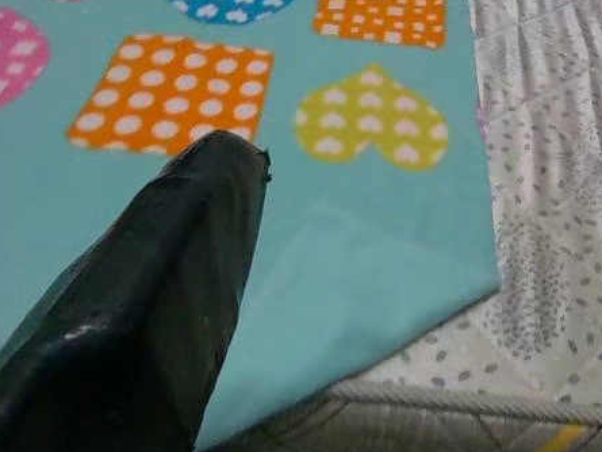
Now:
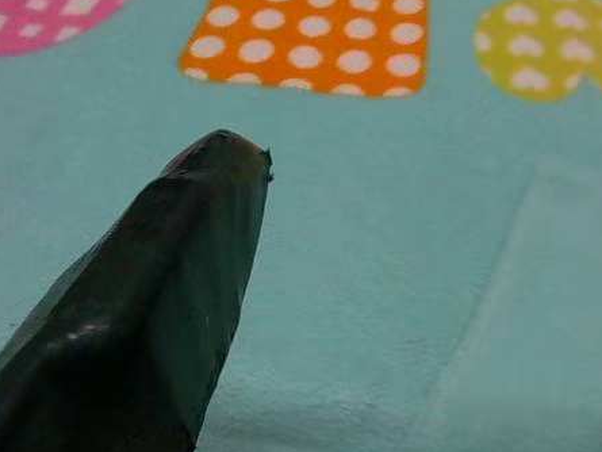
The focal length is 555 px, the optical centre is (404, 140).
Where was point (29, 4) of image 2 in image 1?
out of view
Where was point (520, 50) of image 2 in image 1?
[327, 124]
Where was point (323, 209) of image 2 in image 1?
hidden
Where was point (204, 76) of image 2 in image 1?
[86, 144]
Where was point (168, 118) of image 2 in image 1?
[53, 176]
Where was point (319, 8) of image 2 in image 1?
[182, 91]
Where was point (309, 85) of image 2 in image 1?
[164, 151]
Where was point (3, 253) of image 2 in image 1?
out of view
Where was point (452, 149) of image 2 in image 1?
hidden
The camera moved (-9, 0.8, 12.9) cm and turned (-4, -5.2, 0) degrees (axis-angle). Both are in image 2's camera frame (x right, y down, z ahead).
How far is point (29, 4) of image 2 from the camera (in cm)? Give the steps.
Match in image 1: out of view, so can't triangulate
Estimated depth ~ 32.3 cm
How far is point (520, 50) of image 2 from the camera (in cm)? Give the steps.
Match in image 1: (327, 124)
Lens distortion: small
Without the rotation = (327, 124) rotated by (4, 5.2, 0) degrees = (378, 85)
Parallax in x = 378 - 520 = -142 px
Pixels from centre = 378 - 404 = -26 px
Depth = (focal length * move right - pixels from centre * move ahead) / parallax = (555 * (-9) - (-26) * 12.9) / (-142) = (-4995 - (-335.4)) / (-142) = -4659.6 / (-142) = 32.8 cm
